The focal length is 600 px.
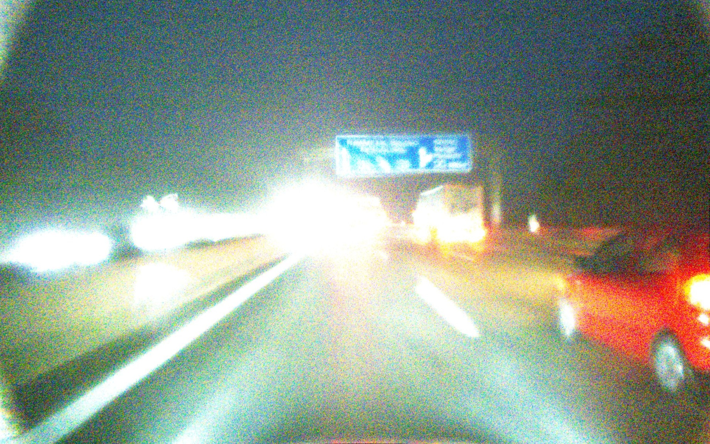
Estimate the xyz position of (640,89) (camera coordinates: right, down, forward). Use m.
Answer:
(15.69, -6.88, 33.49)

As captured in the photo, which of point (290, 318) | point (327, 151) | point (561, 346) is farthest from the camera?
point (327, 151)

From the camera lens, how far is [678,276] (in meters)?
5.58

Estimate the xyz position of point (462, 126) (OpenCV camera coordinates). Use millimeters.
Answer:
(9850, -8509, 57891)

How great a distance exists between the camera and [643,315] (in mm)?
5852

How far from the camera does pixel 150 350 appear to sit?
23.3ft

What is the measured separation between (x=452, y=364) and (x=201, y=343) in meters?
3.34

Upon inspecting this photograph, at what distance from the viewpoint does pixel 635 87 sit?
1338 inches

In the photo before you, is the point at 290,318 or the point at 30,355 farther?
the point at 290,318

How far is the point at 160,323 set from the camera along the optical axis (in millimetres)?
9453

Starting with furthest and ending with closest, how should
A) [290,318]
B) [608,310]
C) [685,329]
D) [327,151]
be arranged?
[327,151], [290,318], [608,310], [685,329]

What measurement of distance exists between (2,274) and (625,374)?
347 inches

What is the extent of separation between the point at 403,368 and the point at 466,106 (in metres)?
53.2

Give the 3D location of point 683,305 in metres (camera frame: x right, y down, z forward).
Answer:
(2.79, 0.72, 5.16)

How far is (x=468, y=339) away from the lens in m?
8.45

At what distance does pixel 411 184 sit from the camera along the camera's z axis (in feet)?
191

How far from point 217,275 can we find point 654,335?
1096 centimetres

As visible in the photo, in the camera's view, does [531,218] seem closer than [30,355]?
No

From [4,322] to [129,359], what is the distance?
1.45 metres

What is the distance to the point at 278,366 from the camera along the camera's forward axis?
6.55 m

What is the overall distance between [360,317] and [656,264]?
5.33 m

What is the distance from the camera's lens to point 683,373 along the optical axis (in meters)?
5.17

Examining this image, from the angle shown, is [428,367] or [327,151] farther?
[327,151]
